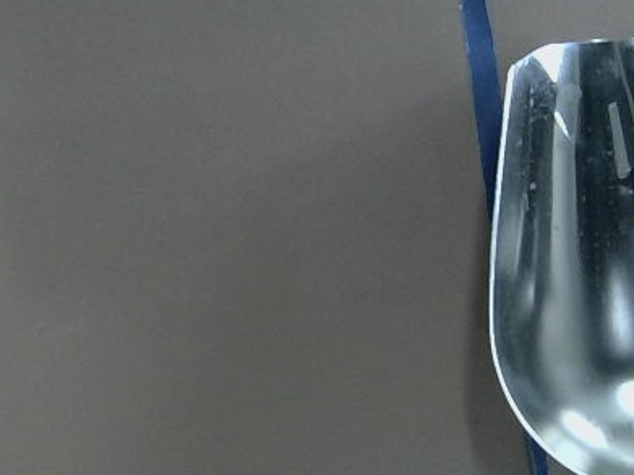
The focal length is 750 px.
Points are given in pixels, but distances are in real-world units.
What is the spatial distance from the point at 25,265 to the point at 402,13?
0.167 m

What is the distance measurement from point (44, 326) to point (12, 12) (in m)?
0.117

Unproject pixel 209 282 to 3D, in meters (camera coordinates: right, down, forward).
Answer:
(-0.039, 0.017, 0.279)

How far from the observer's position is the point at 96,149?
0.281 metres

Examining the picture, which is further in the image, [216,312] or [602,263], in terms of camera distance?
[216,312]

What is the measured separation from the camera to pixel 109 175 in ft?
0.921

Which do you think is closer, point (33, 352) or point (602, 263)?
point (602, 263)

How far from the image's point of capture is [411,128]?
27.0 centimetres

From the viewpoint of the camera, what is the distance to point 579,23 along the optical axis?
263mm

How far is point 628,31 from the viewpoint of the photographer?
0.261 meters

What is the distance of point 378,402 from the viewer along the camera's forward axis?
0.900ft

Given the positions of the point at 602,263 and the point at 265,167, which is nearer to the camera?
the point at 602,263

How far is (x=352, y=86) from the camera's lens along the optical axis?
0.271 meters

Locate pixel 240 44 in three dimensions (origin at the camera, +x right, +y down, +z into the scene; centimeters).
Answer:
(-2.8, -7.1, 27.4)

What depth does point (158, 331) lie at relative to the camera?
0.922 ft

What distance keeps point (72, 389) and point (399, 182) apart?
14.4 cm

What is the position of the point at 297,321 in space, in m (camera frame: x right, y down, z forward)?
(-0.007, 0.031, 0.276)

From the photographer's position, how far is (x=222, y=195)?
0.277 metres

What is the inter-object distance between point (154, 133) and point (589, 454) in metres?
0.192

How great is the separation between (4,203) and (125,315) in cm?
6.2
